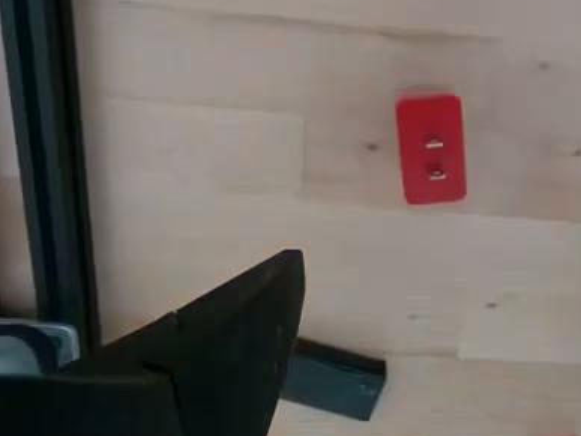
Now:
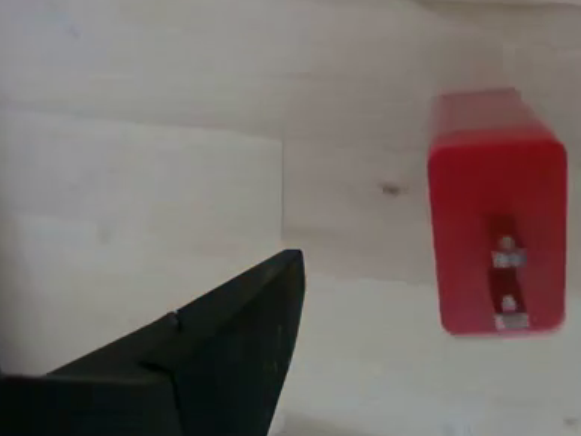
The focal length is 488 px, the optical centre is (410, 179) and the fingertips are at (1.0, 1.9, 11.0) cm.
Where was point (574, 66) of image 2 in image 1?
[473, 70]
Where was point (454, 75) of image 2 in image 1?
[405, 77]
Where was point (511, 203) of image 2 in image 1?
[436, 130]
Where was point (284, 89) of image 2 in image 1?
[302, 87]
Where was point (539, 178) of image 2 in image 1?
[449, 115]
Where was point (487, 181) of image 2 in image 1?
[423, 114]
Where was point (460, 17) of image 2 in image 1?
[406, 43]
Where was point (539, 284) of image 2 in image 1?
[451, 163]
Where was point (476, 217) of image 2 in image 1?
[419, 138]
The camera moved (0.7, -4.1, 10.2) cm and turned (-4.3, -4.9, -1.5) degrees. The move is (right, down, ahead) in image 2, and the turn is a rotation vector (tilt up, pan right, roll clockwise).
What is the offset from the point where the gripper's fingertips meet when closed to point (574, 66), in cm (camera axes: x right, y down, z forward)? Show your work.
Match in image 1: (473, 70)
Lens distortion: small
Corrected for the turn = (473, 70) rotated by (4.3, 4.9, 1.5) degrees = (521, 31)
Shift in x = 521 − 574 = -53 px
Pixels from centre = 521 − 410 = 111 px
Depth = (focal length × move right − pixels from centre × move ahead) ÷ shift = (488 × 0.7 − 111 × 10.2) ÷ (-53) = (341.6 − 1132.2) ÷ (-53) = -790.6 ÷ (-53) = 14.9 cm
Right of the camera = (x − centre x) × depth ÷ focal length = (574 − 410) × 14.9 ÷ 488 = 5.0 cm
Down from the camera = (y − centre y) × depth ÷ focal length = (66 − 179) × 14.9 ÷ 488 = -3.5 cm
From the fingertips = (right, down, depth) − fingertips = (5.0, -3.5, 14.9) − (1.0, 1.9, 11.0) = (4.0, -5.4, 3.9) cm
Between the fingers? no
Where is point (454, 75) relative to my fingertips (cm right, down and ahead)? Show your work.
Match in image 1: (405, 77)
Lens distortion: small
Corrected for the turn = (405, 77) rotated by (4.3, 4.9, 1.5) degrees = (450, 38)
Shift in y = 38 − 75 = -37 px
Pixels from centre = 38 − 179 = -141 px
Depth = (focal length × move down − pixels from centre × move ahead) ÷ shift = (488 × (-4.1) − (-141) × 10.2) ÷ (-37) = (-2000.8 − (-1438.2)) ÷ (-37) = -562.6 ÷ (-37) = 15.2 cm
Right of the camera = (x − centre x) × depth ÷ focal length = (454 − 410) × 15.2 ÷ 488 = 1.4 cm
Down from the camera = (y − centre y) × depth ÷ focal length = (75 − 179) × 15.2 ÷ 488 = -3.2 cm
From the fingertips = (right, down, depth) − fingertips = (1.4, -3.2, 15.2) − (1.0, 1.9, 11.0) = (0.4, -5.1, 4.2) cm
Between the fingers? no
